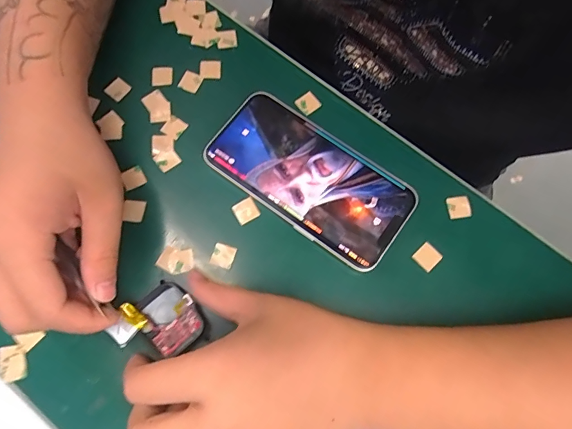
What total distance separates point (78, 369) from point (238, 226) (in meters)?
0.137

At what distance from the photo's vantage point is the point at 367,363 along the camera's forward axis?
209 mm

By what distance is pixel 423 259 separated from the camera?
284 millimetres

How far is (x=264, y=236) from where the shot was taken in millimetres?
286

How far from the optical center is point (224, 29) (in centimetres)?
33.2

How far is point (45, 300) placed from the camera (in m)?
0.208

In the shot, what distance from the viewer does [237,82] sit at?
1.050 ft

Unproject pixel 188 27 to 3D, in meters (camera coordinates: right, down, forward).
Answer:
(-0.079, -0.153, 0.334)

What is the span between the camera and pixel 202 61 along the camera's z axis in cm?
32.4

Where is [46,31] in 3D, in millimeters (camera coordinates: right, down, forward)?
(-142, -109, 242)

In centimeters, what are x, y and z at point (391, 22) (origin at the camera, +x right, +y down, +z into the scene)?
(7.4, -13.5, 28.8)

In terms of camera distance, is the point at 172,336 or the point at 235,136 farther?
the point at 235,136

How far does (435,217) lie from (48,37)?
10.86 inches

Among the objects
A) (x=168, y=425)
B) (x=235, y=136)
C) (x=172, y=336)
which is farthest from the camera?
(x=235, y=136)

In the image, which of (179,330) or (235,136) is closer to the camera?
(179,330)

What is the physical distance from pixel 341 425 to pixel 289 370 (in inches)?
1.64

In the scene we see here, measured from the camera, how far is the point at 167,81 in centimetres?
31.9

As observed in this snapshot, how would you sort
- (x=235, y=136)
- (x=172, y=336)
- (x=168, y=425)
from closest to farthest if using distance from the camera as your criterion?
(x=168, y=425) → (x=172, y=336) → (x=235, y=136)

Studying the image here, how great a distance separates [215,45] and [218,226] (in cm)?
14.9

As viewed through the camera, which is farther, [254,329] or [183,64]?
[183,64]

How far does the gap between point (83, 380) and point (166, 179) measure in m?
0.142

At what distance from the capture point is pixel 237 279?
0.906 feet

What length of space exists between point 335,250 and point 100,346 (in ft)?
0.545
